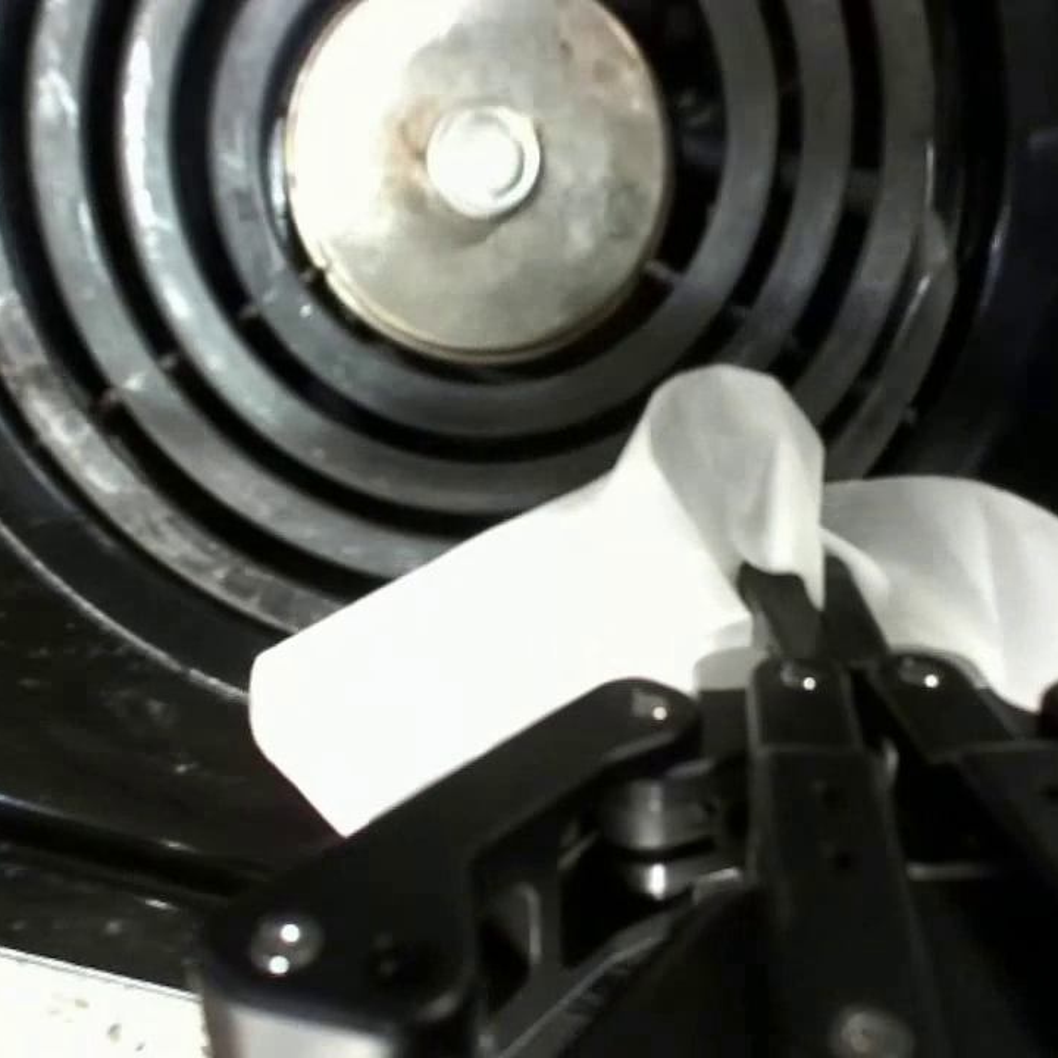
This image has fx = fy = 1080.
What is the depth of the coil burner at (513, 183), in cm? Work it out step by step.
Real span ≈ 5.6 cm
Opposite edges: (284, 183), (672, 183)
Span in pixels = 672 - 284 = 388 px
Depth = focal length · real span / span in pixels = 1080 · 5.6 / 388 = 15.6 cm
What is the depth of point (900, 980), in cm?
7.2
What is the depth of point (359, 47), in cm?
15.0
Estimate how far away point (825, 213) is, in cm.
16.1
